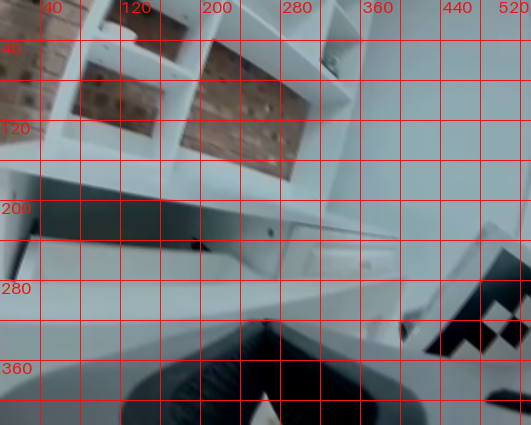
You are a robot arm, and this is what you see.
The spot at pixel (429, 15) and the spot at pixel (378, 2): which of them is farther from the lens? The spot at pixel (378, 2).
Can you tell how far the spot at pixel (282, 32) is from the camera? 3.2 feet.
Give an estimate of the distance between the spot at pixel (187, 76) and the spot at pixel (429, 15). 4.9 feet.
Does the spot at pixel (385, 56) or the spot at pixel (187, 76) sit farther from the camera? The spot at pixel (385, 56).
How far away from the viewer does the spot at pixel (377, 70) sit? 4.3 feet.
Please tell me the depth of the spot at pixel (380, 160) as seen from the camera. 4.1 feet.
